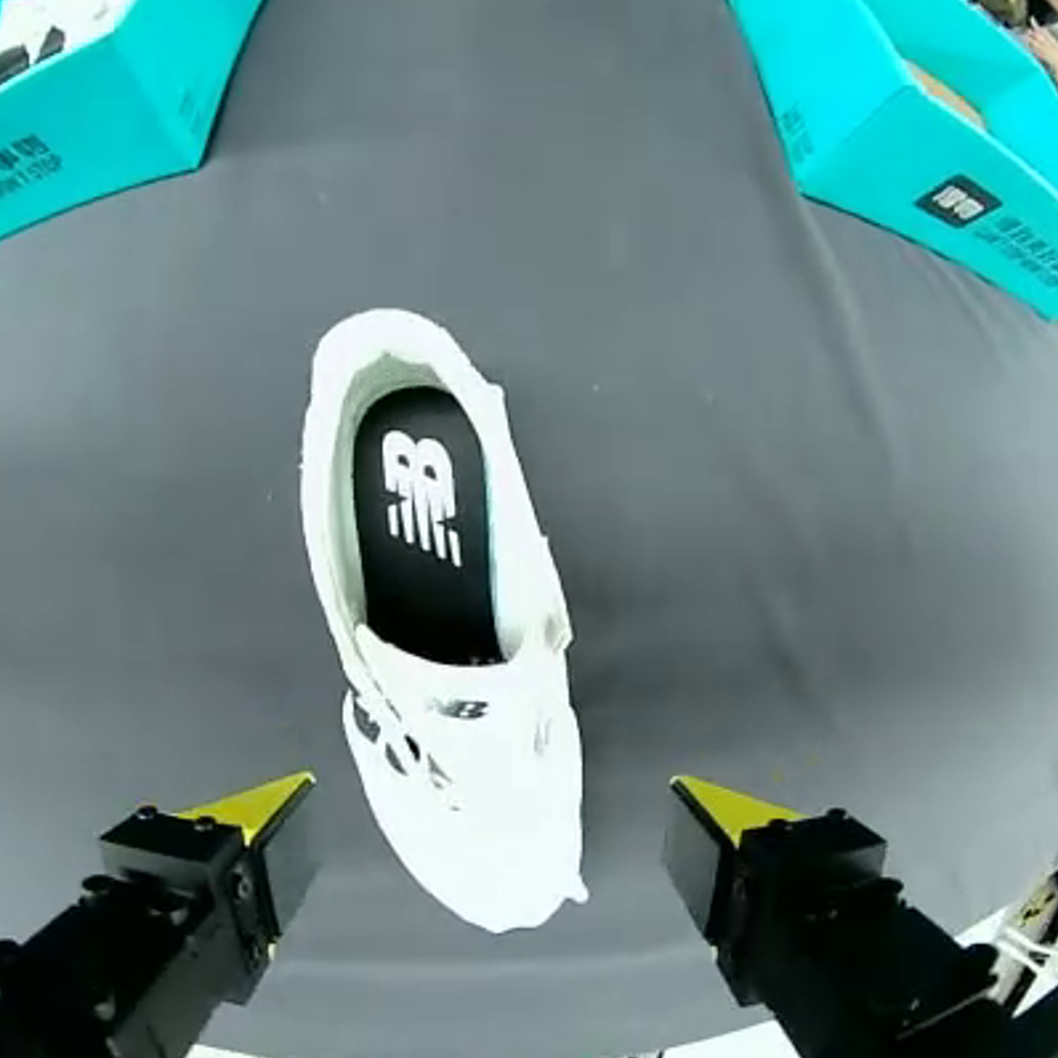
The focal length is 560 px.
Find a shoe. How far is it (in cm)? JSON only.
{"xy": [429, 551], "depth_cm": 23.8}
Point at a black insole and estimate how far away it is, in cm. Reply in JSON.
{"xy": [421, 498], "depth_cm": 23.4}
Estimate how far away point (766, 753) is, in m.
0.301
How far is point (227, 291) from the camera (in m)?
0.257
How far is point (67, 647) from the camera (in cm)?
26.6
